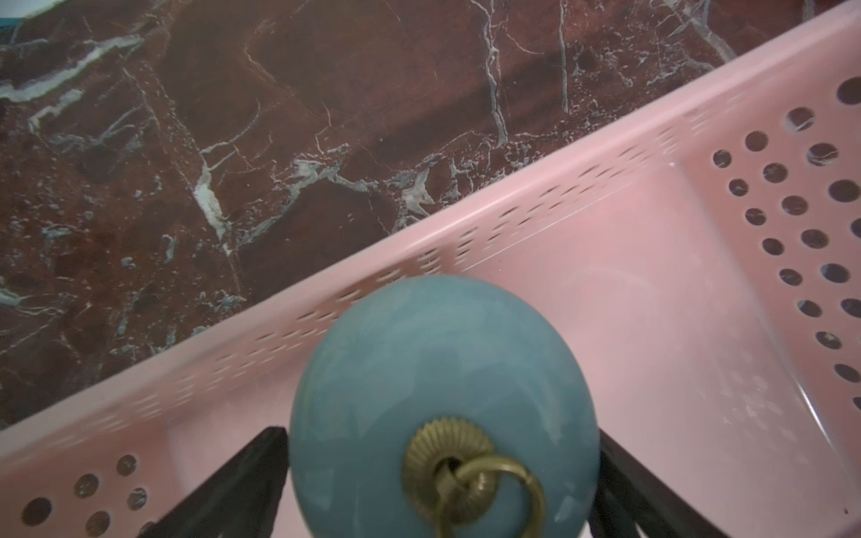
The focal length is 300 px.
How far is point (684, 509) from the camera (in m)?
0.062
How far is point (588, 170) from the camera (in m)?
0.098
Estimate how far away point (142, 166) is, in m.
0.179
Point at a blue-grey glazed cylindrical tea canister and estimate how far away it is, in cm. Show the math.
Position in the image: (442, 373)
Edge pixels: (293, 406), (593, 406)
Span in the image = 593 - 293 = 300 px
Real span ≈ 7.7 cm
Depth = focal length · real span / span in the image = 300 · 7.7 / 300 = 7.7 cm
